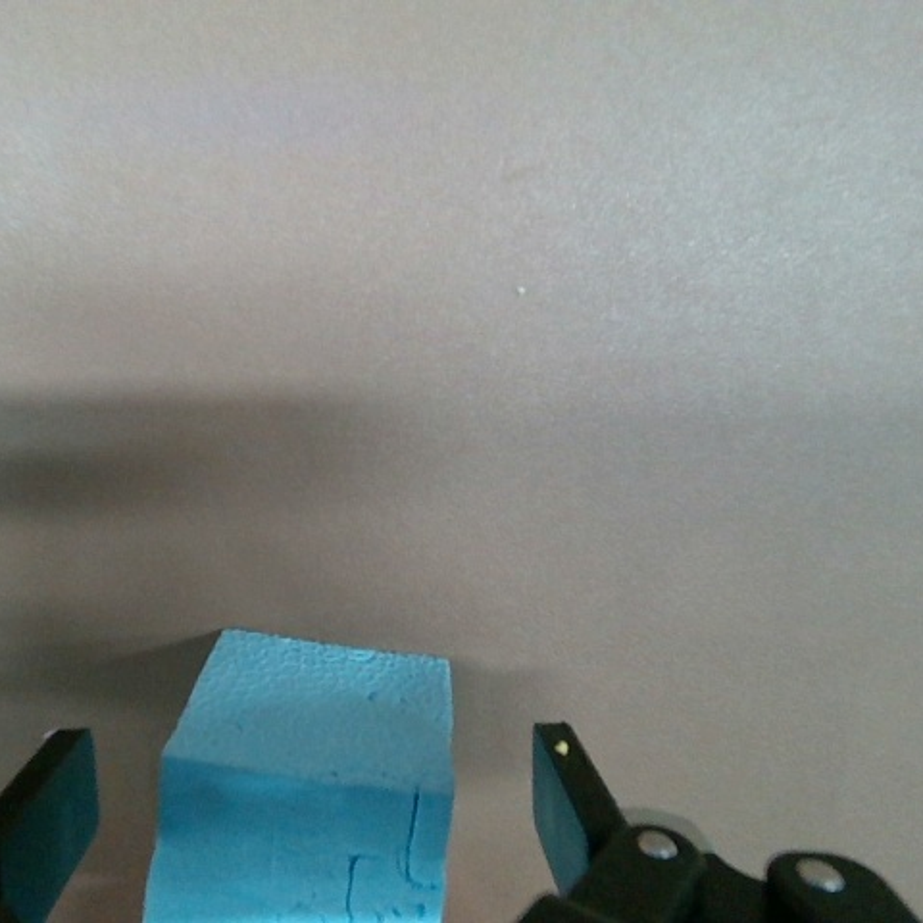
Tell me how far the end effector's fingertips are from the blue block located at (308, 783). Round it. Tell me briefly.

Close to 3 centimeters.

